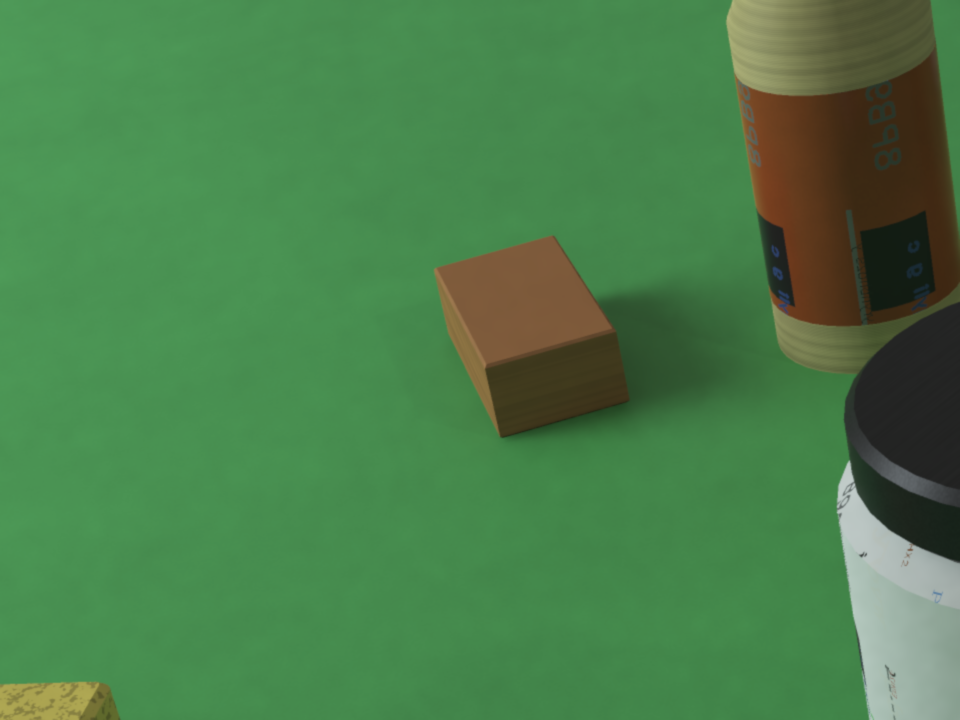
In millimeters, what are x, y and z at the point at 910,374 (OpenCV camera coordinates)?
(76, 3, 439)

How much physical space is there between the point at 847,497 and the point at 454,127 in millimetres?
473

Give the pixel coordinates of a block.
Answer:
[531, 336]

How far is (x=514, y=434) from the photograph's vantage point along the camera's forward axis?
68.8 cm

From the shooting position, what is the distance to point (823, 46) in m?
0.634

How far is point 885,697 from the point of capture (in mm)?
440

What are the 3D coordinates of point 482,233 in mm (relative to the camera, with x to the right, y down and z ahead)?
(1, -41, 810)

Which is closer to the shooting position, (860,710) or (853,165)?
(860,710)

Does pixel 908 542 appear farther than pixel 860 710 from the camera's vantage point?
No

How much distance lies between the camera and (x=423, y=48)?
0.974 meters

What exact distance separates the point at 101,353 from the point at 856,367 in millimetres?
249

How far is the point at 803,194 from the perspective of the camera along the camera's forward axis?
658mm

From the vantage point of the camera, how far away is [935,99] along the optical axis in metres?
0.656

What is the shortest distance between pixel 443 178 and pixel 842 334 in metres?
0.220

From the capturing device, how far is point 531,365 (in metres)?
0.679

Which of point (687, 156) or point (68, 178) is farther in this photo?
point (68, 178)

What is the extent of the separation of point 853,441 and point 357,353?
0.341 meters

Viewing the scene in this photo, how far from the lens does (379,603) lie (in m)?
0.625
